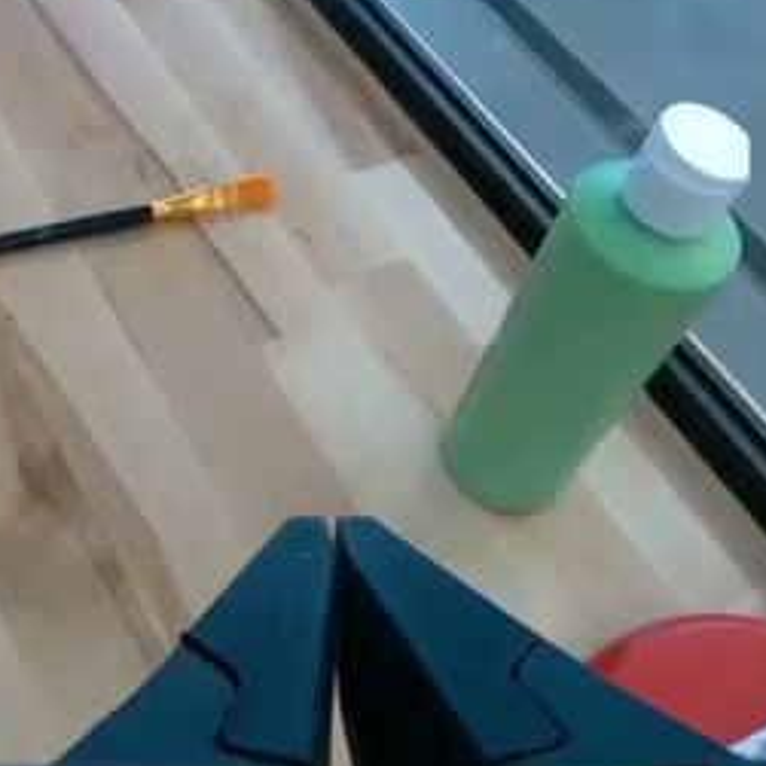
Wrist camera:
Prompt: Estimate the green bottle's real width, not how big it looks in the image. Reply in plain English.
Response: Somewhere near 46 millimetres.

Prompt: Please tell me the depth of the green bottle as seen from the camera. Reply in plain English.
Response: Depth: 267 millimetres.

